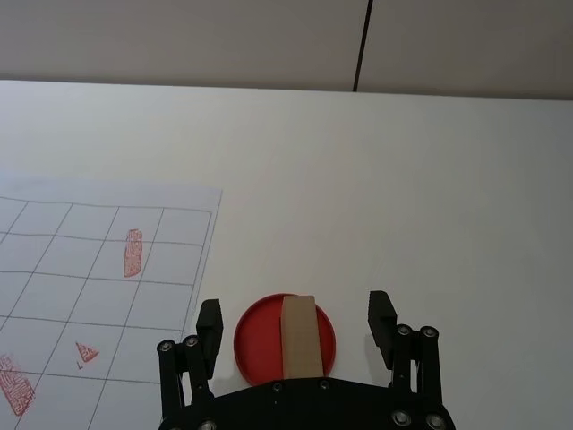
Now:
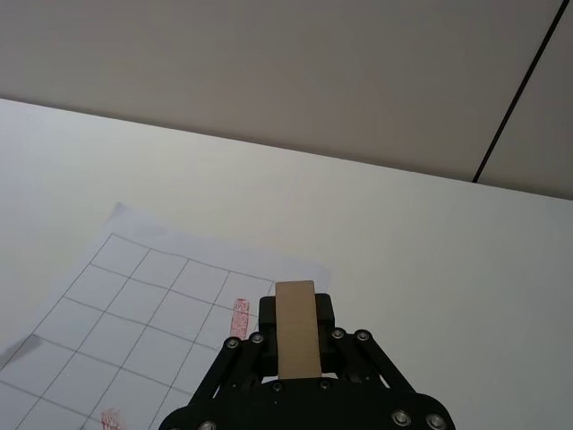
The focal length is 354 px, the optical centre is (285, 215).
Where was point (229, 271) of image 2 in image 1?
[118, 207]
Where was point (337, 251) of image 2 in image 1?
[226, 171]
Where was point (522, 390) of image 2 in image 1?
[397, 257]
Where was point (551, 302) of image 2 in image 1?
[420, 183]
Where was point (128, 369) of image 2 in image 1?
[16, 316]
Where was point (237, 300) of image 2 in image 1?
[129, 231]
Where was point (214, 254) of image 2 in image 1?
[100, 194]
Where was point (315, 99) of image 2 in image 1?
[183, 25]
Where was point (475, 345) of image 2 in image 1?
[358, 229]
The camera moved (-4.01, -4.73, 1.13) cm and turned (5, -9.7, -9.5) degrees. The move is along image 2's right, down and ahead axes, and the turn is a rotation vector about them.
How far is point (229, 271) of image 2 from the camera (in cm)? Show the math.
In image 1: (118, 207)
Lens distortion: small
Without the rotation = (118, 207) rotated by (-5, 9.7, 9.5) degrees = (187, 216)
Shift in y = 216 − 271 = -55 px
Pixels from centre = 216 − 215 = 1 px
Depth = (focal length × move down − pixels from centre × move ahead) / shift = (354 × (-4.73) − 1 × 1.13) / (-55) = (-1674.42 − 1.13) / (-55) = -1675.55 / (-55) = 30.5 cm
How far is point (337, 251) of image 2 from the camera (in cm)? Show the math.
In image 1: (226, 171)
Lens distortion: small
Without the rotation = (226, 171) rotated by (-5, 9.7, 9.5) degrees = (292, 198)
Shift in y = 198 − 251 = -53 px
Pixels from centre = 198 − 215 = -17 px
Depth = (focal length × move down − pixels from centre × move ahead) / shift = (354 × (-4.73) − (-17) × 1.13) / (-53) = (-1674.42 − (-19.21)) / (-53) = -1655.21 / (-53) = 31.2 cm
